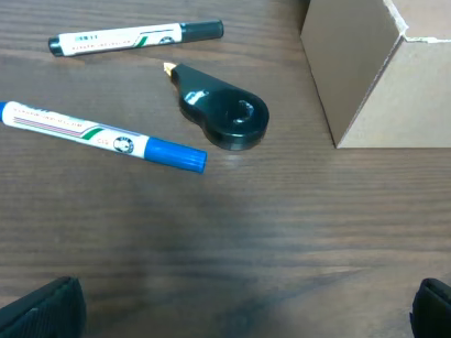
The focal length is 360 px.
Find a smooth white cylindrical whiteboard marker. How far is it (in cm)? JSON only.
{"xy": [70, 44], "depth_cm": 26.9}
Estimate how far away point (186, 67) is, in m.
0.27
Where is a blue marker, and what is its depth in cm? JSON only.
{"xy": [31, 119], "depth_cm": 22.5}
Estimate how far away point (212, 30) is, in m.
0.31
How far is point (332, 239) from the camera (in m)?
0.23
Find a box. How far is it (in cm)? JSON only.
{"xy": [439, 75], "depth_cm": 20.8}
